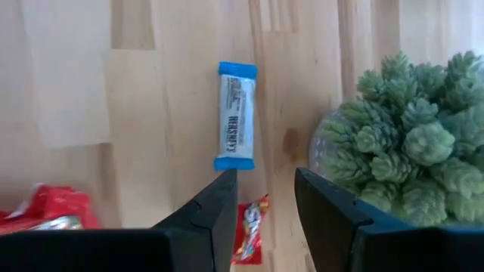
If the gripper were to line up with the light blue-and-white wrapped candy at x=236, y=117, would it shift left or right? left
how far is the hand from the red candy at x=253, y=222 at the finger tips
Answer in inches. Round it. 4 in
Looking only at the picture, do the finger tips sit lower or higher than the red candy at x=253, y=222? higher
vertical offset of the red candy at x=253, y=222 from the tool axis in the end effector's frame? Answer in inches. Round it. down by 3 in
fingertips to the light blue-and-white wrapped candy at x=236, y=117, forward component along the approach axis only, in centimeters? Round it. 10 cm
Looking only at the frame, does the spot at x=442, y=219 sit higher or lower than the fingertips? lower
